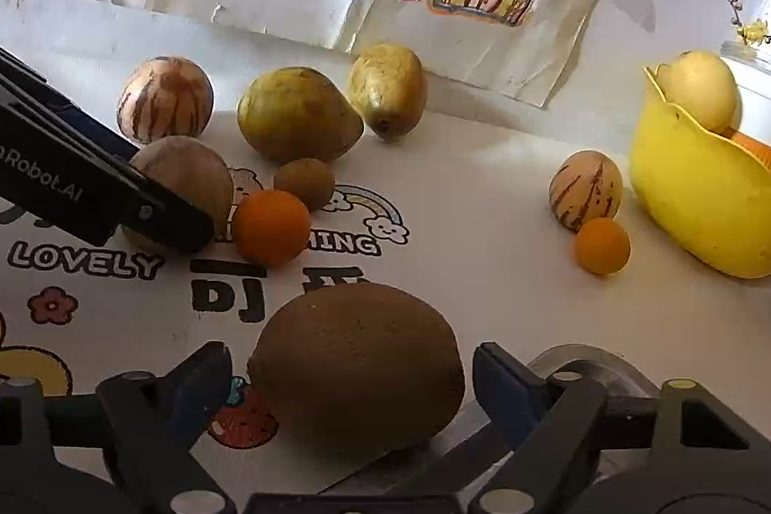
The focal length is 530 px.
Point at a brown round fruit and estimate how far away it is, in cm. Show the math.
Location: (310, 180)
Opposite edges: (284, 166), (331, 196)
Size in pixels = √((331 − 284)² + (196 − 166)²) = 56 px
Real size ≈ 2.7 cm
Distance from the camera = focal length × real size / size in pixels = 530 × 2.7 / 56 = 25.6 cm
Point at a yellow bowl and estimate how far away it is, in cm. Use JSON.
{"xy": [697, 183], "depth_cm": 30.4}
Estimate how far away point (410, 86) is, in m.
0.322
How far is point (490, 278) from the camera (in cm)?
25.9
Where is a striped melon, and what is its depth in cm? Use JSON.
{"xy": [587, 183], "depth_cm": 30.1}
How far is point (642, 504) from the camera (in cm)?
5.1
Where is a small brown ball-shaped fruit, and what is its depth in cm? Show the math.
Location: (356, 367)
Opposite edges: (262, 395), (456, 342)
Size in pixels = √((456 − 262)² + (395 − 342)²) = 201 px
Real size ≈ 5.6 cm
Distance from the camera = focal length × real size / size in pixels = 530 × 5.6 / 201 = 14.8 cm
